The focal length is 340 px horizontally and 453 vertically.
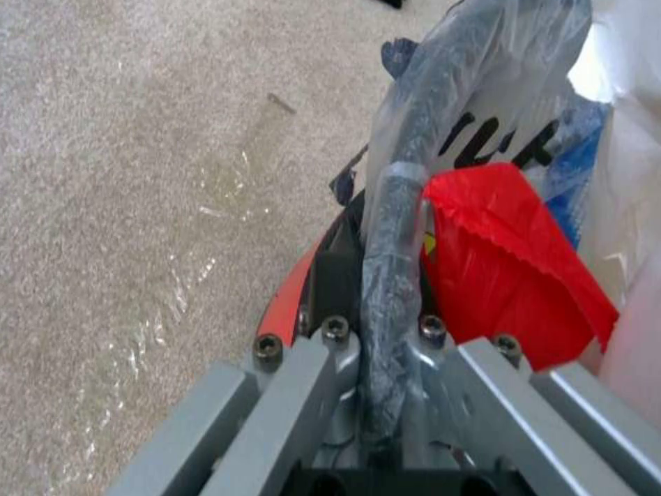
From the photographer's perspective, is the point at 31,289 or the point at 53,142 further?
the point at 53,142

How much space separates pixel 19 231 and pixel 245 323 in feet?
0.714

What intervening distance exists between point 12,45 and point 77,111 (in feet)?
0.303

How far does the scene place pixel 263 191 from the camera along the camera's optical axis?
422 mm

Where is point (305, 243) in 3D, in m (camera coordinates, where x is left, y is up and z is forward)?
(0.031, 0.004, 0.416)

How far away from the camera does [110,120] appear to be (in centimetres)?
38.5

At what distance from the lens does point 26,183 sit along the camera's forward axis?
1.088 ft

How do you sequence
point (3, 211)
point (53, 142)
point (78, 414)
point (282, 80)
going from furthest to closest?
1. point (282, 80)
2. point (53, 142)
3. point (3, 211)
4. point (78, 414)

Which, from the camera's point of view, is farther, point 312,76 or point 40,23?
point 312,76

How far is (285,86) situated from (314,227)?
17.9 centimetres

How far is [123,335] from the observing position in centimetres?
31.4

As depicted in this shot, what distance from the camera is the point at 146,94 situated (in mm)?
413

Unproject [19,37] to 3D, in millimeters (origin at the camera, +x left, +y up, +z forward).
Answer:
(353, 180, 384)

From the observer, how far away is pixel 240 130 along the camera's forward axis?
0.444 metres

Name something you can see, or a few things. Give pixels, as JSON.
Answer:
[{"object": "red wrapper", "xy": [511, 268]}]

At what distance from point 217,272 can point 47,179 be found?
0.181 meters

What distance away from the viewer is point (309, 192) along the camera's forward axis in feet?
1.461

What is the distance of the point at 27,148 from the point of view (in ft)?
1.126
